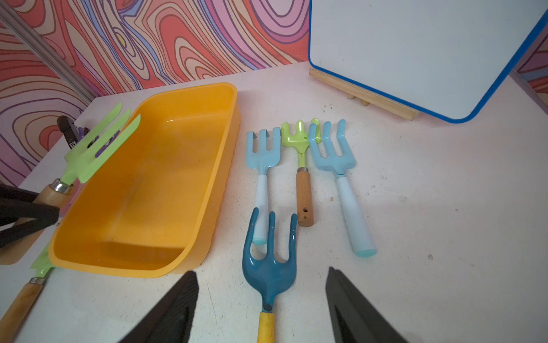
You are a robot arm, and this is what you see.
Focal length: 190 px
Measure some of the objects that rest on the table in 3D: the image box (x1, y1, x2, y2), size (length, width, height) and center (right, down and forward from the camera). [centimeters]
- light blue hand fork: [309, 119, 377, 257], [18.7, 6.4, 2.2], [10.8, 2.0, 29.4] cm

